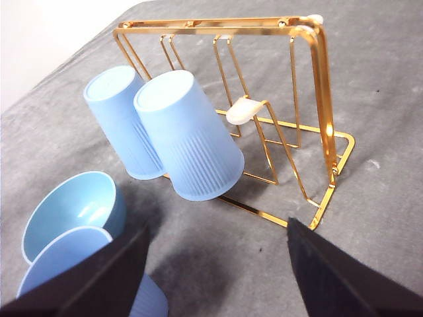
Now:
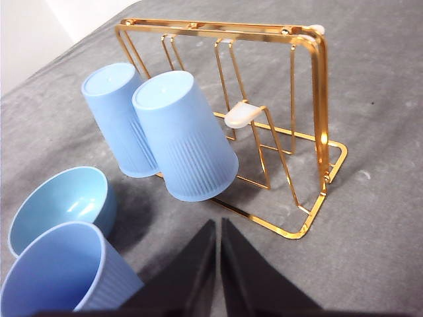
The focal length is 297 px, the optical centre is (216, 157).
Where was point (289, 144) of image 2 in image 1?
[294, 138]
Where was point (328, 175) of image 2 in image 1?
[336, 166]
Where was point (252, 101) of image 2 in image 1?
[256, 96]
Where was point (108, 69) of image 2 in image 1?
[108, 74]
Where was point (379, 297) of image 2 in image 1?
hidden
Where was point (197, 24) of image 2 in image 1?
[194, 22]
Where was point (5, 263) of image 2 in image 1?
[20, 270]
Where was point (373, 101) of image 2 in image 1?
[379, 89]
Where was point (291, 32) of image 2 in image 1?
[288, 24]
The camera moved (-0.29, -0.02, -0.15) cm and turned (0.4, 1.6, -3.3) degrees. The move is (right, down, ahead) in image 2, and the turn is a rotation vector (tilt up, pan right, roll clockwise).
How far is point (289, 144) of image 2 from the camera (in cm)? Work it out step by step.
Same point in image 1: (294, 138)
Lens distortion: small
With the camera's turn undone = (294, 138) rotated by (-0.4, -1.6, 3.3) degrees = (286, 144)
Shift in x = 286 - 289 = -3 px, too small to triangulate
Depth by eye: about 36.5 cm
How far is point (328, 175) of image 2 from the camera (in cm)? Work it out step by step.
Same point in image 1: (336, 166)
Lens distortion: small
With the camera's turn undone = (336, 166) rotated by (-0.4, -1.6, 3.3) degrees = (326, 175)
Shift in x = 326 - 328 = -2 px, too small to triangulate
Depth by eye: about 29.7 cm
